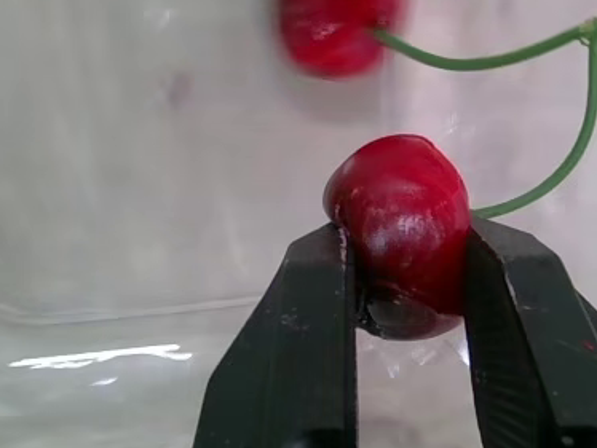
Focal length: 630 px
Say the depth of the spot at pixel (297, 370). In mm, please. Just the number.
66
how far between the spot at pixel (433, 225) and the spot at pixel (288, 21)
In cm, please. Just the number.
7.3
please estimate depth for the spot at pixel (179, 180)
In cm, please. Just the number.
14.7
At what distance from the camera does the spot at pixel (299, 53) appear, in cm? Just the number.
14.1
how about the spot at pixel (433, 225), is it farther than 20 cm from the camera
no
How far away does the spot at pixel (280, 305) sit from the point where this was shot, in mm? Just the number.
74
